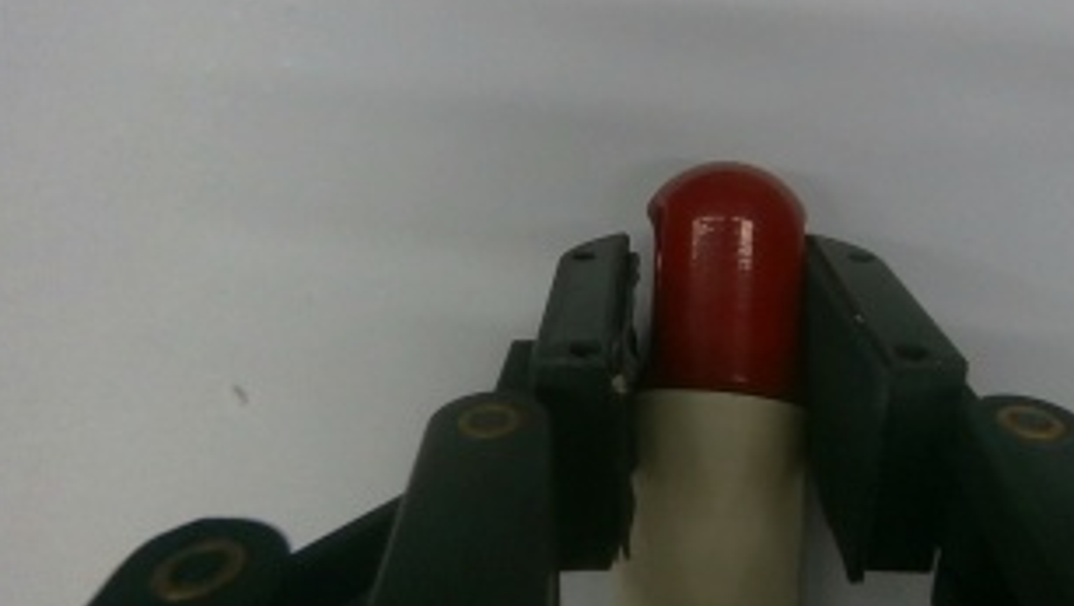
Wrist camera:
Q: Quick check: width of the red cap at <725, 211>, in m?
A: 0.016 metres
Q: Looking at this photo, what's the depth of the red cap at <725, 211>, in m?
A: 0.084 metres
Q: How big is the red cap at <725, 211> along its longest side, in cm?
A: 2.5 centimetres
